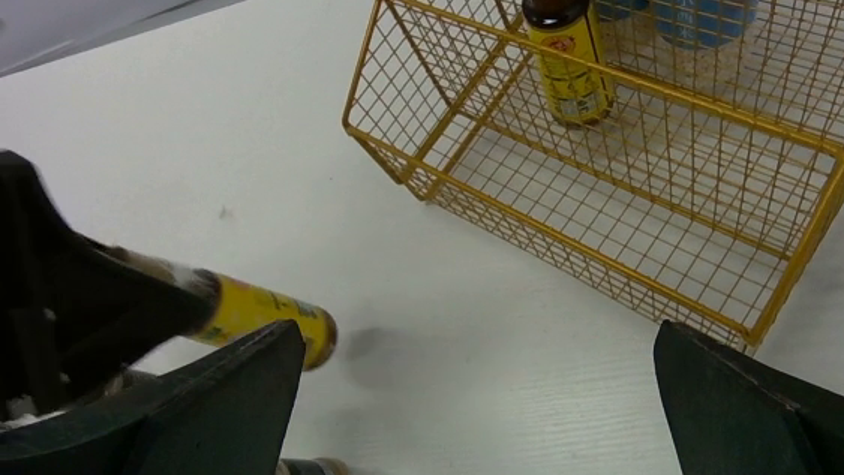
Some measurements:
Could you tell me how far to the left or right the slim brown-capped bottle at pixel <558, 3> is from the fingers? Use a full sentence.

The lateral offset of the slim brown-capped bottle at pixel <558, 3> from the gripper fingertips is 4.0 centimeters to the right.

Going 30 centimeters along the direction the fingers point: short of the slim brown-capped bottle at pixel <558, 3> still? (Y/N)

N

